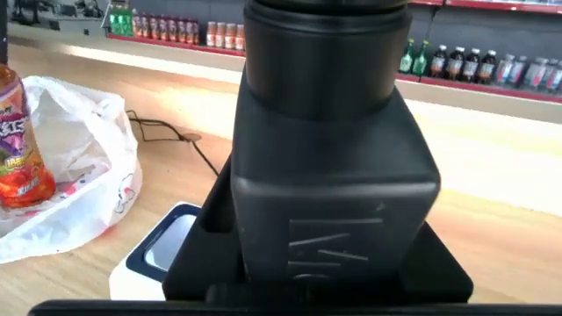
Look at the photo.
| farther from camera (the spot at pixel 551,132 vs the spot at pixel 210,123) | The spot at pixel 210,123 |
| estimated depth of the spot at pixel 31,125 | 368 millimeters |
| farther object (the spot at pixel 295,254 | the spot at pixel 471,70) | The spot at pixel 471,70 |
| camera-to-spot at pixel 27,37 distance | 609 millimeters |
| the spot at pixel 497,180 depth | 457 millimeters |
